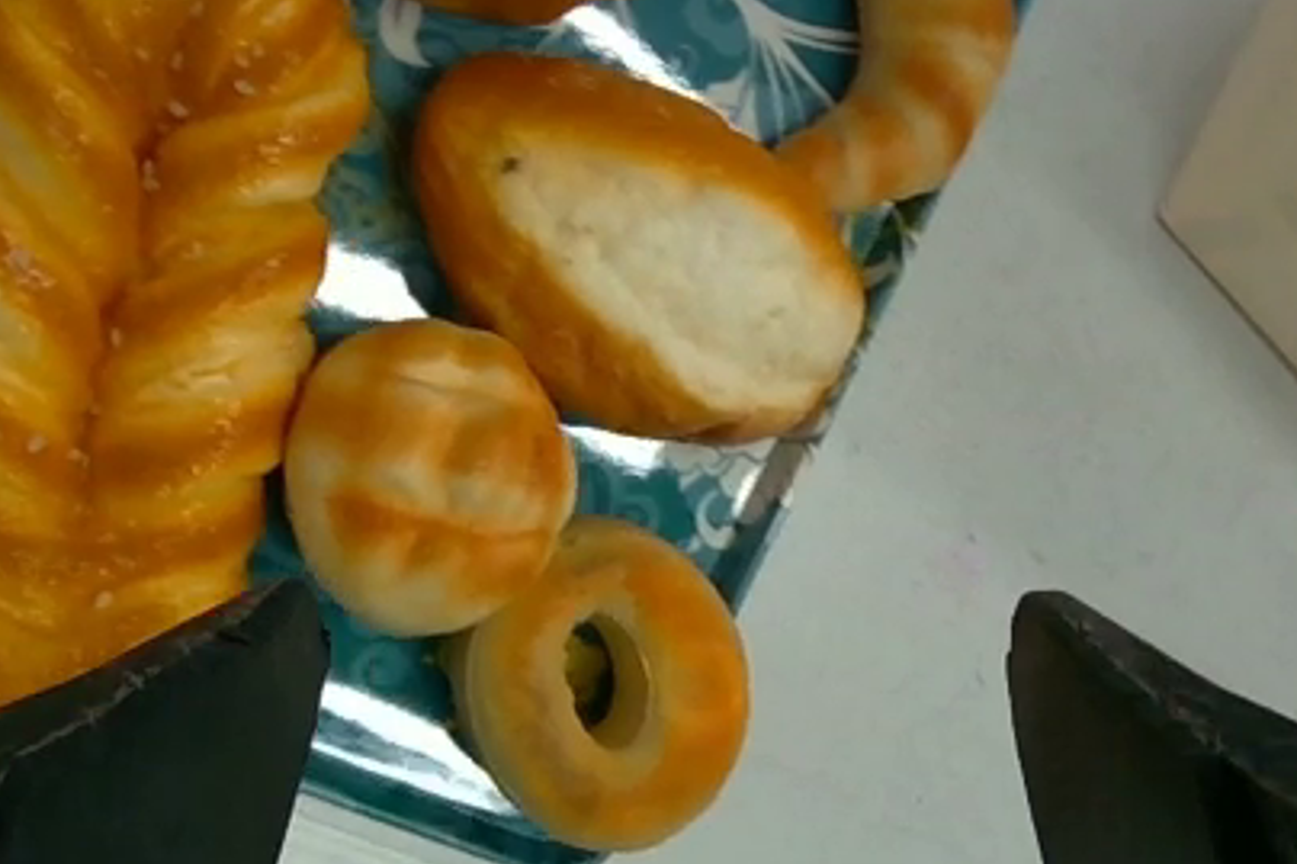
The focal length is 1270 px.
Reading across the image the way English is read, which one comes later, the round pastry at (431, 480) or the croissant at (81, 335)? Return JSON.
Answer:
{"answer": "the round pastry"}
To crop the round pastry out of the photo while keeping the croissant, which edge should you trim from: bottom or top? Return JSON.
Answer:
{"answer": "bottom"}
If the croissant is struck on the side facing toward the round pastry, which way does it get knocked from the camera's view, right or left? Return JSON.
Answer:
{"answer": "left"}
